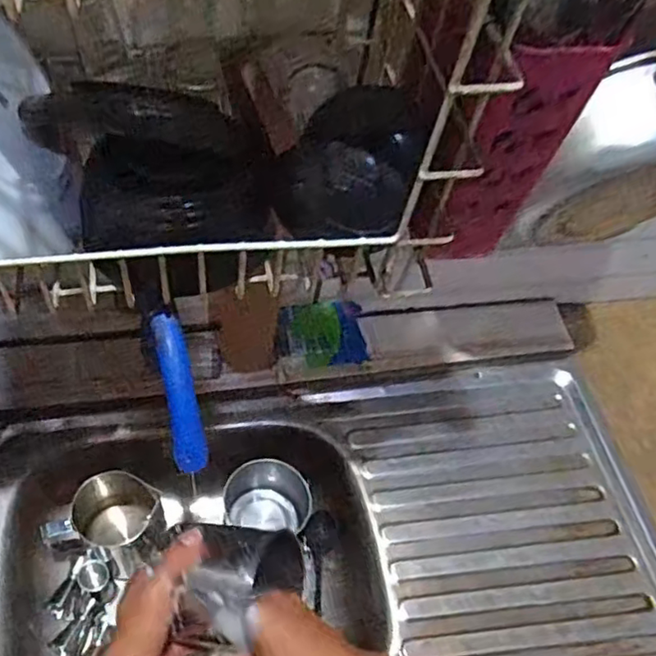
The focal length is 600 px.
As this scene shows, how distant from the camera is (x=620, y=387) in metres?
0.846

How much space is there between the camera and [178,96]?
1.363 feet

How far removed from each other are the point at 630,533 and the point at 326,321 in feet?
1.359

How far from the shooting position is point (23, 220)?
36.6 centimetres

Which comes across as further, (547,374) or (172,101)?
(547,374)

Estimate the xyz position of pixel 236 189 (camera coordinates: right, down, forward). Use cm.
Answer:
(-6.7, -9.4, 43.7)

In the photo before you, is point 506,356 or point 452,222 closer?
point 452,222

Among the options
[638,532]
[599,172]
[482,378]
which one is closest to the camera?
[599,172]

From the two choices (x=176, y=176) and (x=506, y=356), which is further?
(x=506, y=356)

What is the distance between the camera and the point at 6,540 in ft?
1.947

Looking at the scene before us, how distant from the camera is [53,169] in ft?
1.318

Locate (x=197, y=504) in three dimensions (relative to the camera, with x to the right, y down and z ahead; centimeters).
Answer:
(-18.1, 24.3, 79.3)

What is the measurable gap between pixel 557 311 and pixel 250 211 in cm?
57.0

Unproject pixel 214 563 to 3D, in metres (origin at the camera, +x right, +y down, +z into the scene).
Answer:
(-0.083, 0.173, 0.418)

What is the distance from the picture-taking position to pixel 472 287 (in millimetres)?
843

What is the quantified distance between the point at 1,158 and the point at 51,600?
1.676 feet

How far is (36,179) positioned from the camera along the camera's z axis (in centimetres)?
38.1

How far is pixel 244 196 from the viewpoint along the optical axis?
17.22 inches

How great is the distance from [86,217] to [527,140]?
28.6 centimetres

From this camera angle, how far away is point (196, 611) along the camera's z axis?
418mm

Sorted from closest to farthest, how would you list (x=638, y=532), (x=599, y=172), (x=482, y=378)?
(x=599, y=172)
(x=638, y=532)
(x=482, y=378)

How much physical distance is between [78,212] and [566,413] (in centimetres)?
63.3

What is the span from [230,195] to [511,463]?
49.6 cm
